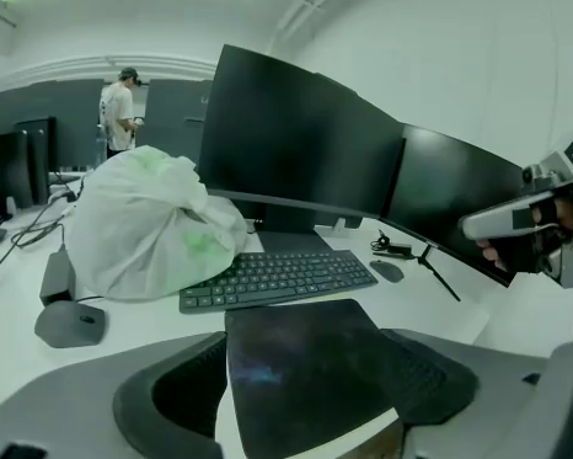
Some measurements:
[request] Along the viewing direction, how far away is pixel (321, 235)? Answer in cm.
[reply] About 63.4 cm.
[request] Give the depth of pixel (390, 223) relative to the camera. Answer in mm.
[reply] Around 605 mm.
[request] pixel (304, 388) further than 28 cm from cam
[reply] Nope.
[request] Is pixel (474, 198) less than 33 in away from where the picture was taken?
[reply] Yep.
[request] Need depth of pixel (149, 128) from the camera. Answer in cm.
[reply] Estimated at 55.7 cm.
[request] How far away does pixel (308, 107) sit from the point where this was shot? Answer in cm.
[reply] About 38.3 cm.
